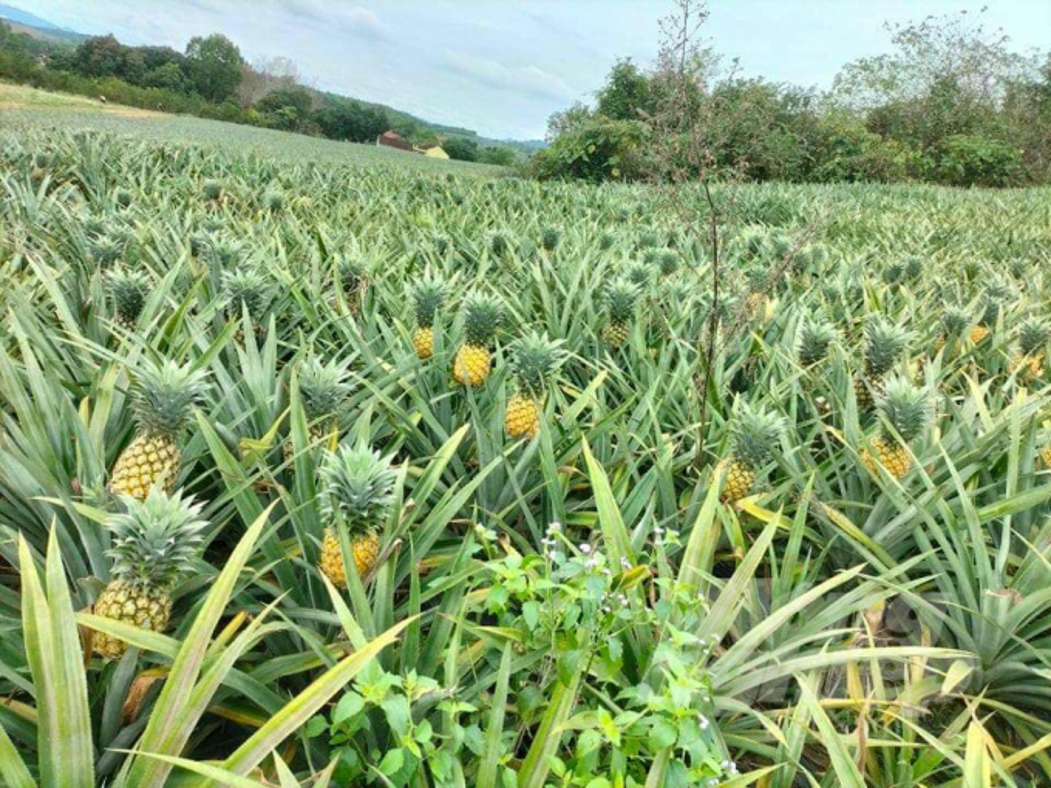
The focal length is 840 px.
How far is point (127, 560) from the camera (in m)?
1.561
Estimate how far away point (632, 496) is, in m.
1.767
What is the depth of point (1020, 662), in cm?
166.6
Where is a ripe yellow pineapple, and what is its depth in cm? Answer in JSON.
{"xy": [147, 564], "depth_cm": 155.9}
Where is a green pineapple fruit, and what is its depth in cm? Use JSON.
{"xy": [530, 382], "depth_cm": 182.4}
